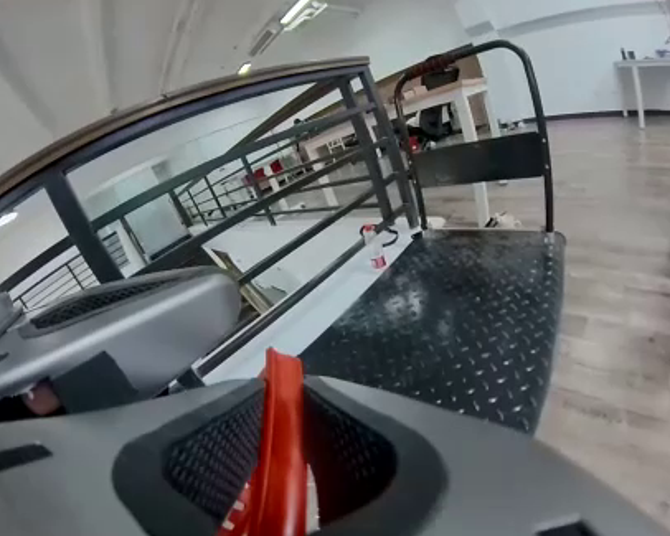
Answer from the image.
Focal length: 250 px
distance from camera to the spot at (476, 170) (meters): 0.81
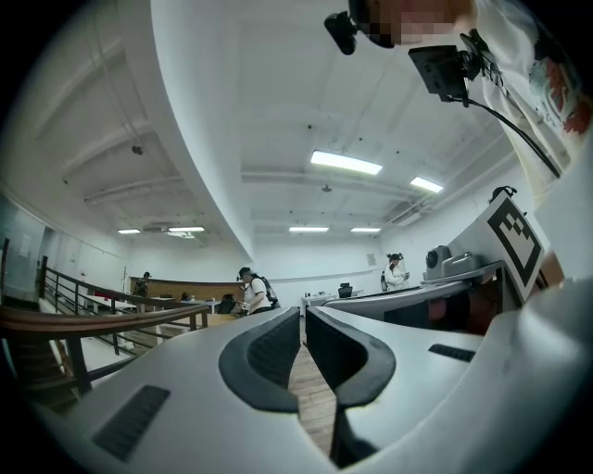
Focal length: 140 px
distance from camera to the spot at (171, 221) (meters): 3.74
